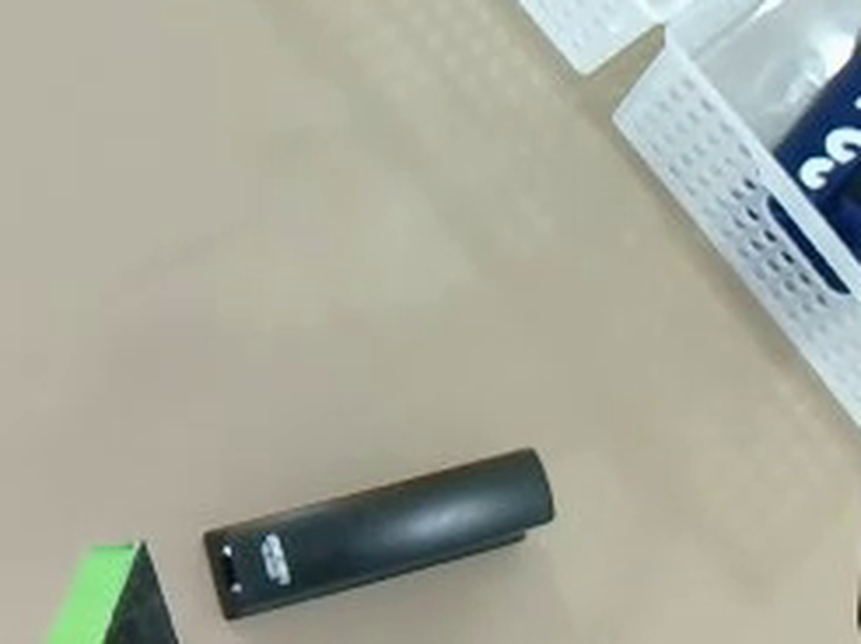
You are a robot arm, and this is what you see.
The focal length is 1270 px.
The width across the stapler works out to 0.031 meters.
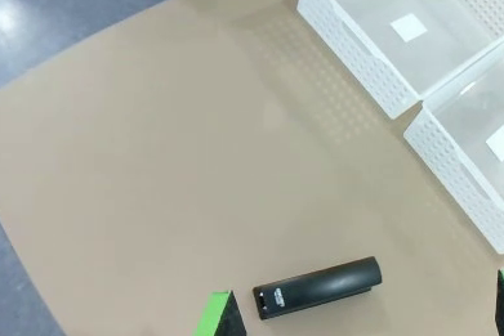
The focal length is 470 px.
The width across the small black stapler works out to 0.031 meters.
